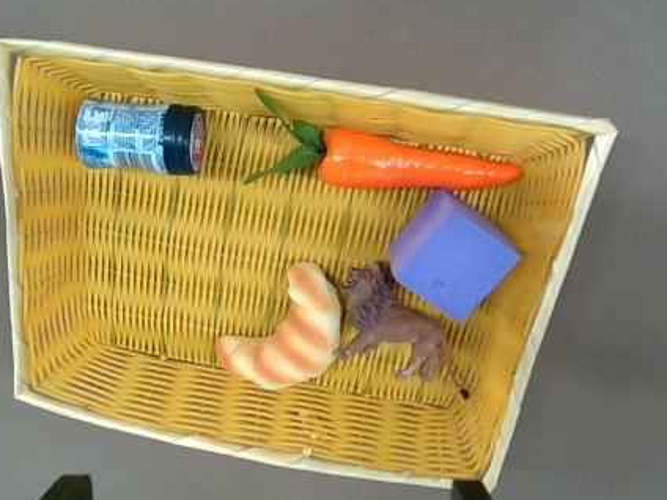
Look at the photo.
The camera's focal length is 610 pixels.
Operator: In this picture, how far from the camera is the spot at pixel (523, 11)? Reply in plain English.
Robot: The distance from the camera to the spot at pixel (523, 11) is 16.3 in.
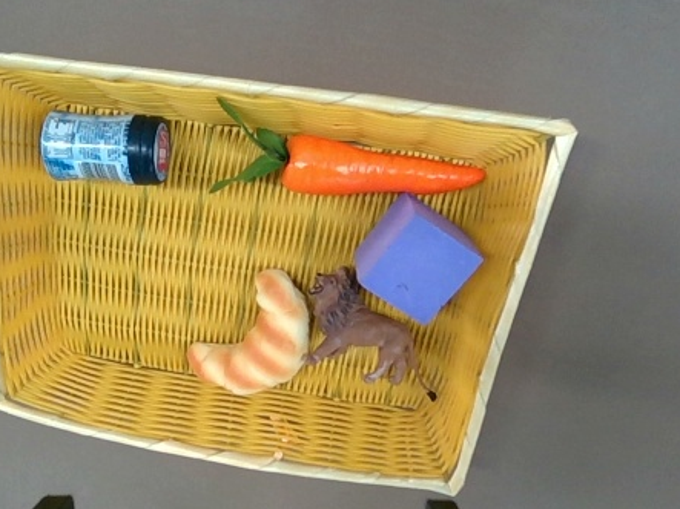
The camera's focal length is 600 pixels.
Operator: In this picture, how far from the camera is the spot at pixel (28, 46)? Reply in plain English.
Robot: The distance from the camera to the spot at pixel (28, 46) is 16.8 in.
